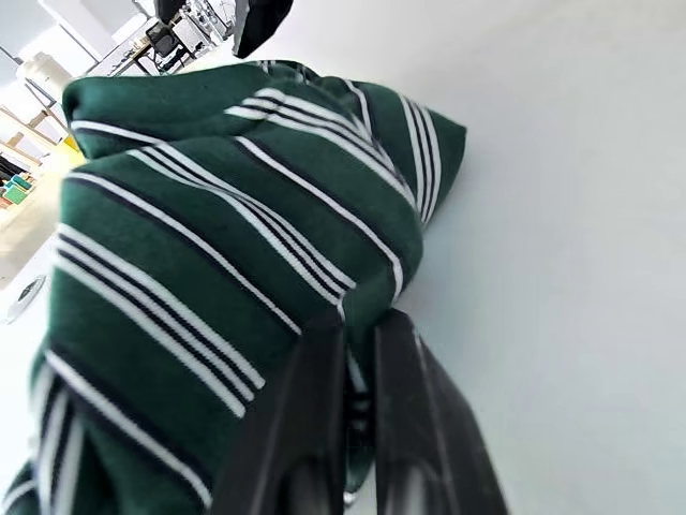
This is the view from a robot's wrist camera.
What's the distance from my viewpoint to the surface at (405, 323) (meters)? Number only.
0.083
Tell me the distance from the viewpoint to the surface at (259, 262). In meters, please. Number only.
0.092
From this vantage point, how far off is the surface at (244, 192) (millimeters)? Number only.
97
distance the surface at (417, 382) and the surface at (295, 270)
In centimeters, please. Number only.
4.8
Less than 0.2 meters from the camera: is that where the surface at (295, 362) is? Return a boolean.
true
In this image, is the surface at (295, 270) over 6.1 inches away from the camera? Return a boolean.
false
